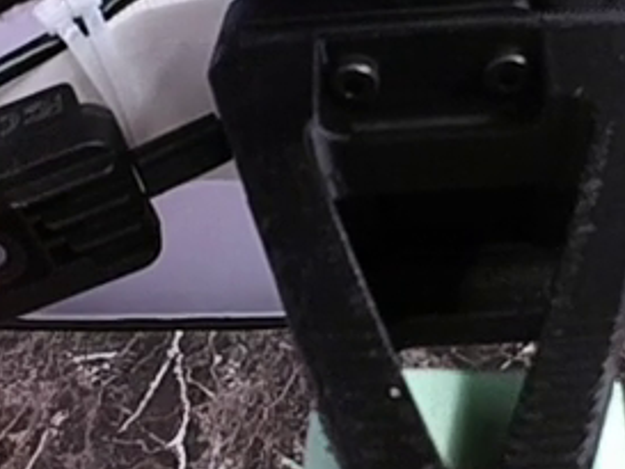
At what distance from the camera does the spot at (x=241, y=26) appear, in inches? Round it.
4 inches
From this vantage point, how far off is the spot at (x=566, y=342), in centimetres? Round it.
8 centimetres
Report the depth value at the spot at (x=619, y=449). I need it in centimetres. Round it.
9 centimetres
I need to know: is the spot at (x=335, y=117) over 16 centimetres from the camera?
no
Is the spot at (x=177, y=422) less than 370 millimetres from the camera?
no
